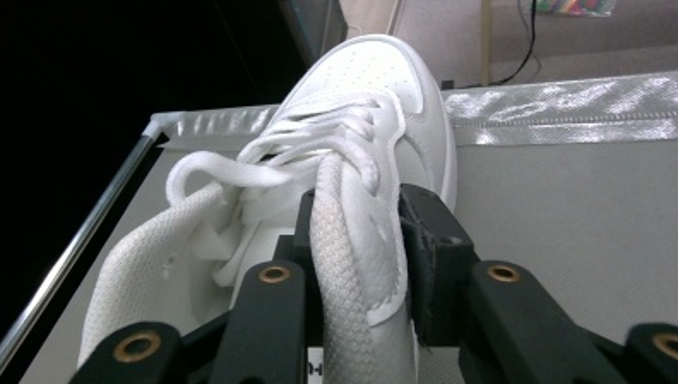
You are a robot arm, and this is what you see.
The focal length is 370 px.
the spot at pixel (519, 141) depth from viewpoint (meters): 0.196
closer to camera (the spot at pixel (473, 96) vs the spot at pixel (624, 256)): spot at pixel (624, 256)
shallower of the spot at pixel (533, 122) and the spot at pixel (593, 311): spot at pixel (593, 311)
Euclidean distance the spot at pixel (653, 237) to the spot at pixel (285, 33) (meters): 1.254
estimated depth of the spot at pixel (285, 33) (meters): 1.237
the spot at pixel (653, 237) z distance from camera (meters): 0.150
